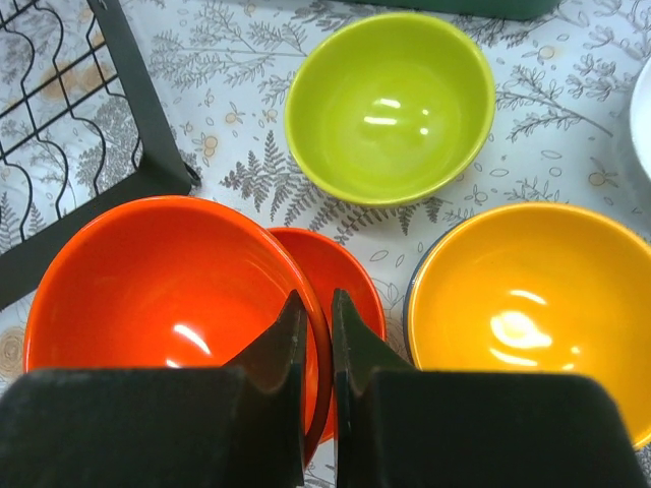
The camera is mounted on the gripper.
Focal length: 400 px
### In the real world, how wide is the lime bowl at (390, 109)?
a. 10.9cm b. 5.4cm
a. 10.9cm

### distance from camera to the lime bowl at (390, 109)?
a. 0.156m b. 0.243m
b. 0.243m

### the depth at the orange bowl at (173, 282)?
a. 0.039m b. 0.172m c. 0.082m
b. 0.172m

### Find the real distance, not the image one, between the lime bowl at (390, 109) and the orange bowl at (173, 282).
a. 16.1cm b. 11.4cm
a. 16.1cm

